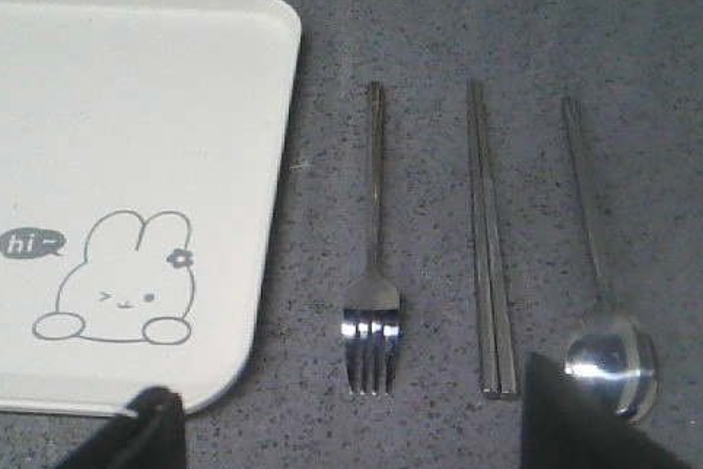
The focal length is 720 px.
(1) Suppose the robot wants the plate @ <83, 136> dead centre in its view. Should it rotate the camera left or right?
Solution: left
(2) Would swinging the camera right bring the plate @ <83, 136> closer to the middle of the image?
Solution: no
